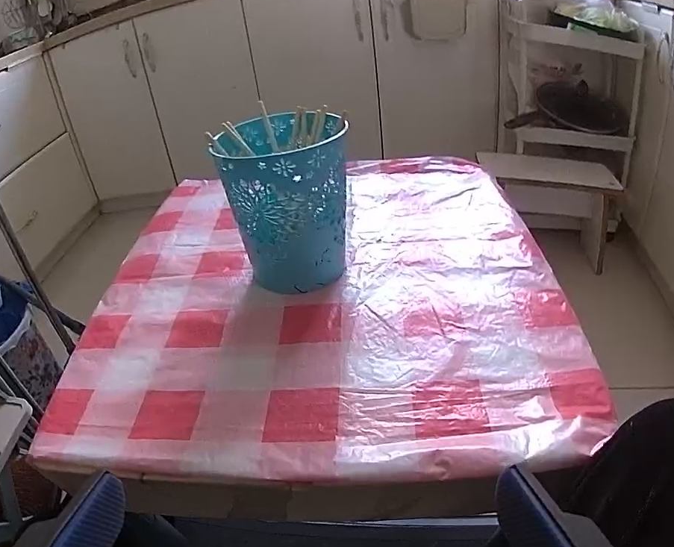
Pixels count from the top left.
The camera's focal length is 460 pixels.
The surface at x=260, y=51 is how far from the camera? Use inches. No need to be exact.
51 inches

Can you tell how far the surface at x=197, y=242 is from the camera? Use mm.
571 millimeters

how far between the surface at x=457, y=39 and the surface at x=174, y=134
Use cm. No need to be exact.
97 centimeters

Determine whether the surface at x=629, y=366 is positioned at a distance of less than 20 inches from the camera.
no

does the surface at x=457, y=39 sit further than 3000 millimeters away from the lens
no

